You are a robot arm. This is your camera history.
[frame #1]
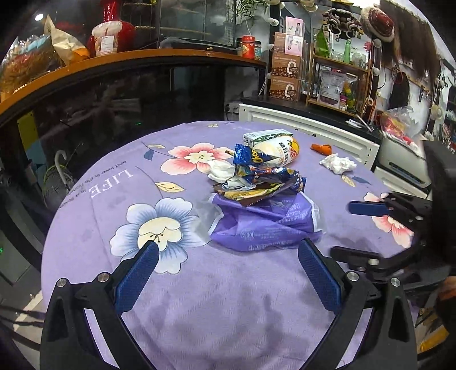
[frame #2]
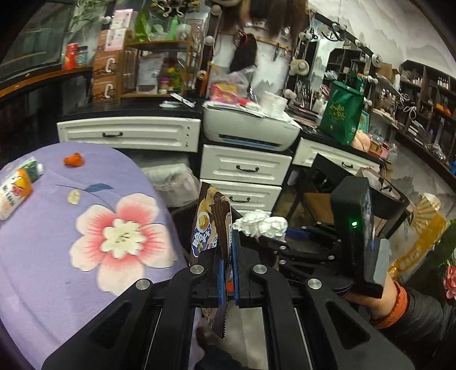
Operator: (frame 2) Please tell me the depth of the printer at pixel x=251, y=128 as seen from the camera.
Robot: 26.1 inches
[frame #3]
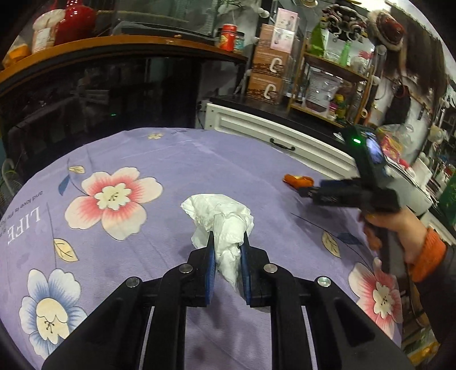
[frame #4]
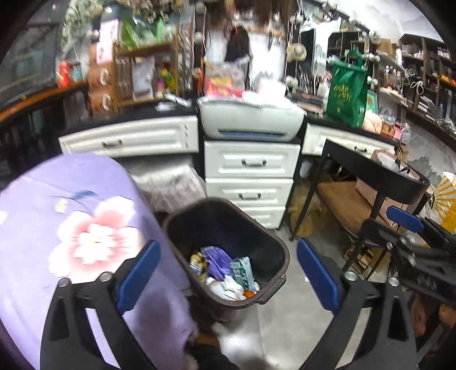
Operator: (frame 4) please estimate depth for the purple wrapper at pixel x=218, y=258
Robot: 22.4 inches
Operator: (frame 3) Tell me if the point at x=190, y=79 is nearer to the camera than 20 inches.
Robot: no
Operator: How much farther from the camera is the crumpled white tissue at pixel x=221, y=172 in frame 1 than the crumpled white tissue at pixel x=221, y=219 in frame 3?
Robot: 7.4 inches
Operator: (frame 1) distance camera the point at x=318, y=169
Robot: 14.1 inches
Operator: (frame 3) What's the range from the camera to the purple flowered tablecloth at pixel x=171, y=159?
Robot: 12.9 inches
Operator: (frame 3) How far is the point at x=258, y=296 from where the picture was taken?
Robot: 2.4 inches
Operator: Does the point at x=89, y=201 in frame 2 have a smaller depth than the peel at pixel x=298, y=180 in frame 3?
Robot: yes
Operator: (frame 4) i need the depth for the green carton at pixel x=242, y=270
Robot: 18.8 inches
